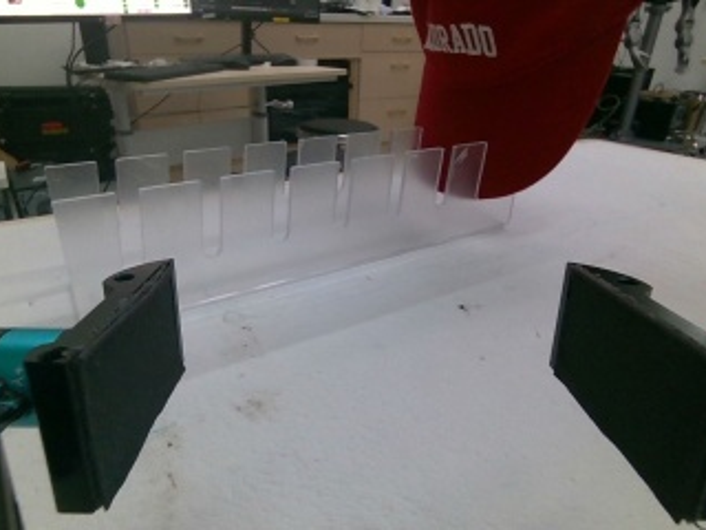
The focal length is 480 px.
the spot at x=151, y=363 depth (from camera): 8.5 centimeters.
camera depth of the spot at x=501, y=122: 31.3 centimeters.
the spot at x=407, y=422 to the spot at x=585, y=319 dist: 10.5 centimeters.
the spot at x=23, y=193 vs the spot at x=523, y=480 closest: The spot at x=523, y=480.
the spot at x=407, y=422-to-spot at x=279, y=310 depth gap: 6.8 centimeters.
the spot at x=585, y=319 depth: 9.5 centimeters.
